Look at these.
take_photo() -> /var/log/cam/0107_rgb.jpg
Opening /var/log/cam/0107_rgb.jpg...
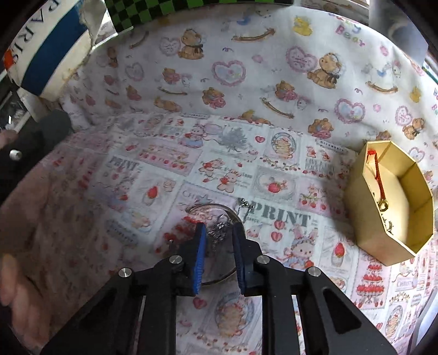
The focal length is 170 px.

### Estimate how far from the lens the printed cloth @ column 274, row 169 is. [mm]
152 mm

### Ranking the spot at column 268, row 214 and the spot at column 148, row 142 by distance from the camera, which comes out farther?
The spot at column 148, row 142

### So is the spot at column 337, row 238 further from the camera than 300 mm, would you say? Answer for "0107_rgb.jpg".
No

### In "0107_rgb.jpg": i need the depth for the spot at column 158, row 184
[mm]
155 mm

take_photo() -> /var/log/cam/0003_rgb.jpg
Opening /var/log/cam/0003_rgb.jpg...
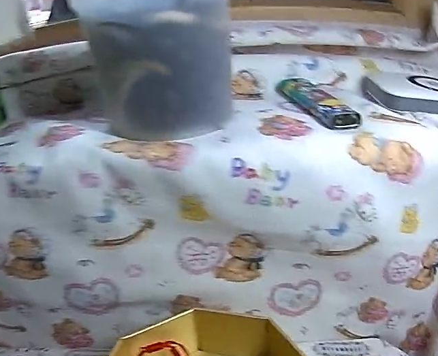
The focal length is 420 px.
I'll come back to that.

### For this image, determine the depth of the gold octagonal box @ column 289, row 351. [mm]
220 mm

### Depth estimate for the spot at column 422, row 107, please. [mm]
251 mm

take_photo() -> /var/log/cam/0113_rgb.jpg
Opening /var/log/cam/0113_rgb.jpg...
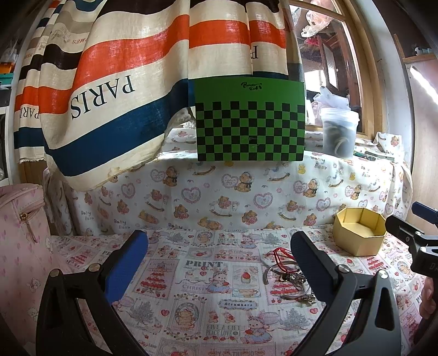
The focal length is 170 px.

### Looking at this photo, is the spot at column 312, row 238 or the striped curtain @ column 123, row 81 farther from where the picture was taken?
The spot at column 312, row 238

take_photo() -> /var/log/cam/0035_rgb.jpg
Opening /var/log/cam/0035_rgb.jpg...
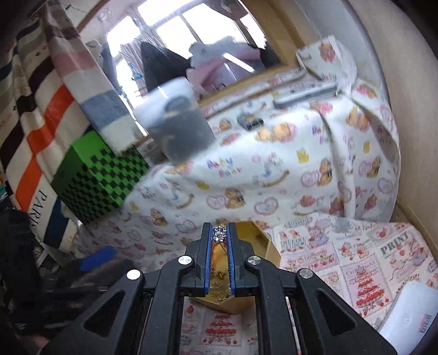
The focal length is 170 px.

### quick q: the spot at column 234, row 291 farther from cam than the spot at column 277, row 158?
No

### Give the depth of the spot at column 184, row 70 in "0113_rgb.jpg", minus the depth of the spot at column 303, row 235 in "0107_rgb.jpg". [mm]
104 mm

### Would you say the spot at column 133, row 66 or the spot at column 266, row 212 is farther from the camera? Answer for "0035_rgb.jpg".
The spot at column 133, row 66

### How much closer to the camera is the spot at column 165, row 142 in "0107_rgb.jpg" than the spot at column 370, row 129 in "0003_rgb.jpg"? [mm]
44 mm

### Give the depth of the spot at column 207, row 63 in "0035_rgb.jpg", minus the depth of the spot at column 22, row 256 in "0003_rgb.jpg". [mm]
70 mm

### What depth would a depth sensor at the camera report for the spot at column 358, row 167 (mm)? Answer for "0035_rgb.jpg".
174 mm

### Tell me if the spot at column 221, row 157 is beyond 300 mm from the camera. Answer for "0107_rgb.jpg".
No

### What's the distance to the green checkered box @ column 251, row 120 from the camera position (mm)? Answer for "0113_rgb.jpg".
233 mm

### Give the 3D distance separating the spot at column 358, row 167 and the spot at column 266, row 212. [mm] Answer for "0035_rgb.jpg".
155 mm

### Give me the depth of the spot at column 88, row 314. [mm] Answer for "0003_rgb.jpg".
253 mm

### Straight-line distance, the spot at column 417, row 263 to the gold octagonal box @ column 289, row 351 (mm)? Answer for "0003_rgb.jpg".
104 mm

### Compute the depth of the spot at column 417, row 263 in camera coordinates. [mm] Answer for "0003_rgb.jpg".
248 mm

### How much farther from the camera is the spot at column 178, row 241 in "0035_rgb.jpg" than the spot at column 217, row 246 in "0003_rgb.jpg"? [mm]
49 mm

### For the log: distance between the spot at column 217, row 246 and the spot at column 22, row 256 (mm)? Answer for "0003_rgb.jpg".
118 mm

